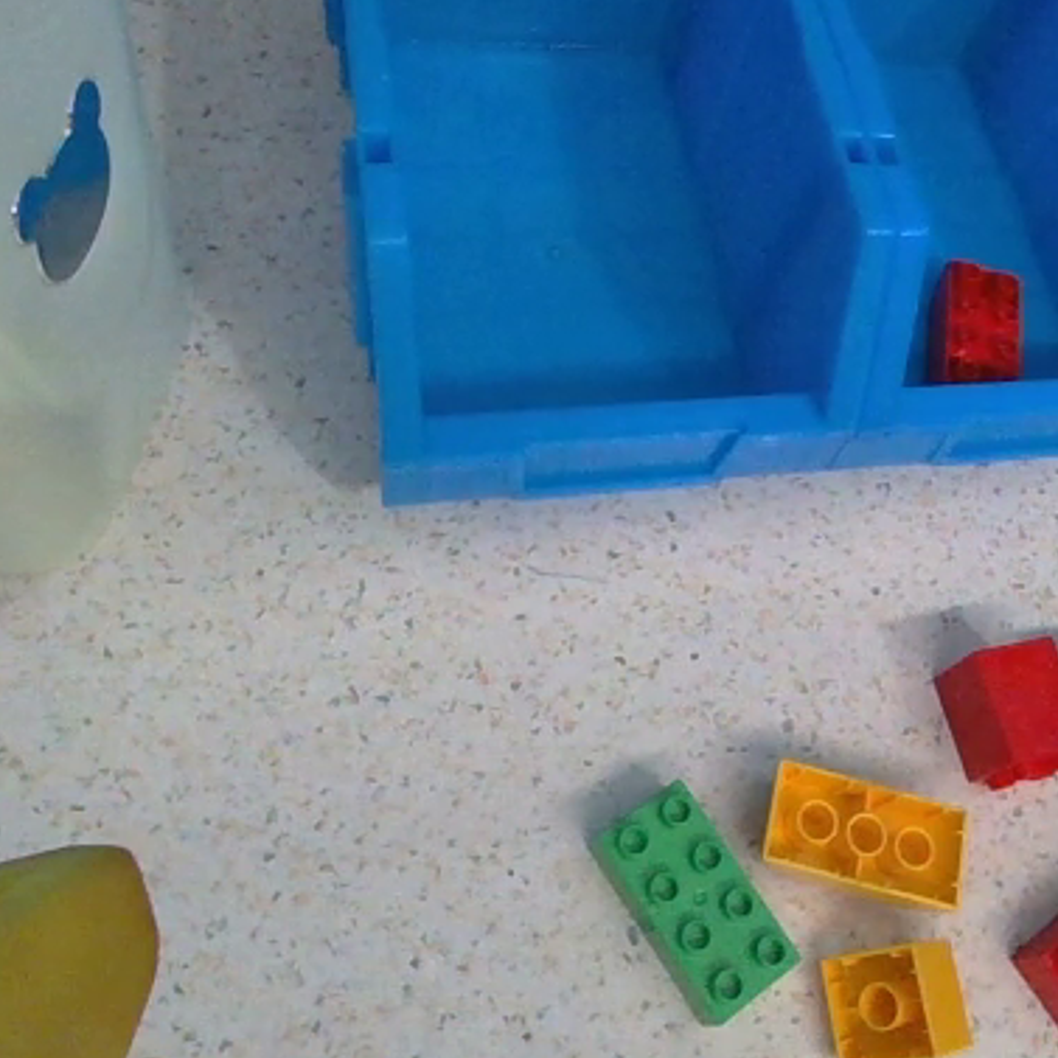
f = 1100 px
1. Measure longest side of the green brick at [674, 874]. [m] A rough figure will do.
0.06 meters.
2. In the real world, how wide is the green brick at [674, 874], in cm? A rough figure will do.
3 centimeters.
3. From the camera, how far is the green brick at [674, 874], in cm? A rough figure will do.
32 centimeters.
